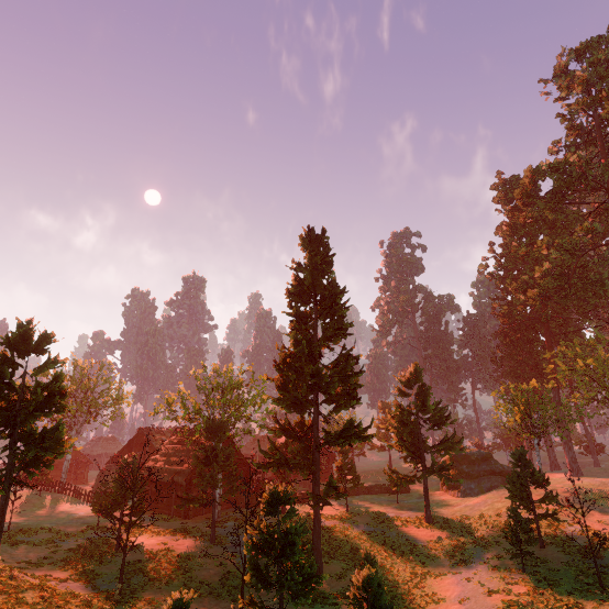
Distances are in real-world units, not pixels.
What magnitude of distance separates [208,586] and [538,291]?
43451mm

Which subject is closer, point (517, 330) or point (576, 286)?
point (576, 286)

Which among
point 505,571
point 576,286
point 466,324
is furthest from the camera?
point 466,324

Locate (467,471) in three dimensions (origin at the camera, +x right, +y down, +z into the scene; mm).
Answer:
(18318, 18890, 39010)

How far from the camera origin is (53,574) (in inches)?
725

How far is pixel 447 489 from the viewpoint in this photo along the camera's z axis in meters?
40.9

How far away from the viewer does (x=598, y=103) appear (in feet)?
148

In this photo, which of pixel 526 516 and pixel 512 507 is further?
pixel 526 516

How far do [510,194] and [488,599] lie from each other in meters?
51.8

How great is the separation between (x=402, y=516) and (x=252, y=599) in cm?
2376

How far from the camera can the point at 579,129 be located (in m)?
47.0

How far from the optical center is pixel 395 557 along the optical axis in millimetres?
24783

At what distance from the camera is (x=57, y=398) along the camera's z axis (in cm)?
1684

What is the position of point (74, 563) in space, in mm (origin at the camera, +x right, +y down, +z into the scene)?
(-13903, 15660, 20109)

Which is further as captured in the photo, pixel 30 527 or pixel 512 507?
pixel 30 527

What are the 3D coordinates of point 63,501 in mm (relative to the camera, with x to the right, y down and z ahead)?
(-26967, 22130, 37570)

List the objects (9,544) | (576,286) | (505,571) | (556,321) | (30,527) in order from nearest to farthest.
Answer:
1. (505,571)
2. (9,544)
3. (30,527)
4. (576,286)
5. (556,321)

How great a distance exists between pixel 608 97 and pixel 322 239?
141ft

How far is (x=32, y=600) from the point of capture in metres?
13.4

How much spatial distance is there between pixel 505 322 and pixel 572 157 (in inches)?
923

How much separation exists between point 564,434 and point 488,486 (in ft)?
51.8

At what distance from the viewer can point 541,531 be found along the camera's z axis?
993 inches

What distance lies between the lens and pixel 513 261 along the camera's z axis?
5136cm
